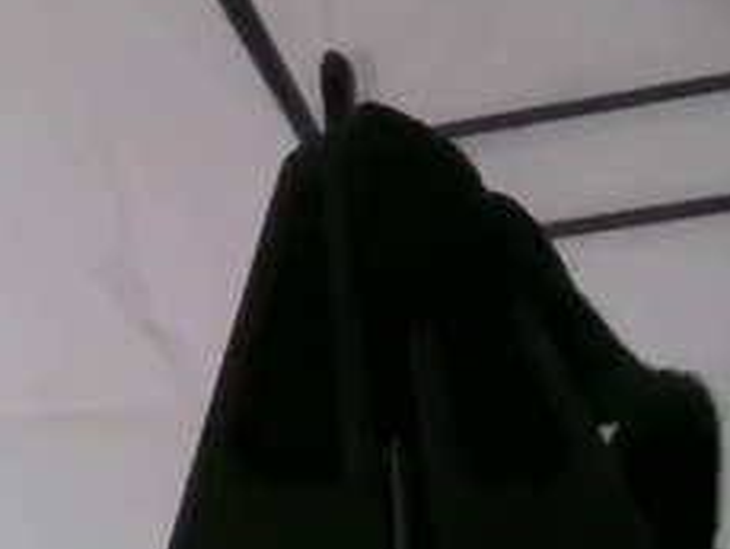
Q: In this picture, how far from the camera is the spot at (x=100, y=547)? Answer in a sentence.
A: That's 44.5 inches.
Q: farther from camera: the spot at (x=674, y=311) or the spot at (x=339, y=39)? Answer in a sentence.
A: The spot at (x=339, y=39) is the farther one.
Q: Find the distance between the spot at (x=186, y=352) and the spot at (x=23, y=480). Tell me briefly.
A: Around 9.2 inches.
Q: Estimate depth: the spot at (x=508, y=1). Answer in a sentence.
A: It's 48.9 inches away.
Q: Based on this photo, what's the distance between the spot at (x=702, y=103) and the spot at (x=100, y=547)? Tell me briefly.
A: Best guess: 32.1 inches.
Q: I want to know how far the spot at (x=702, y=103) is from the camera. Tell me briefly.
A: Around 45.4 inches.
Q: How far is the spot at (x=186, y=352) from where the picture was taken? Tell me briefly.
A: 46.6 inches, roughly.
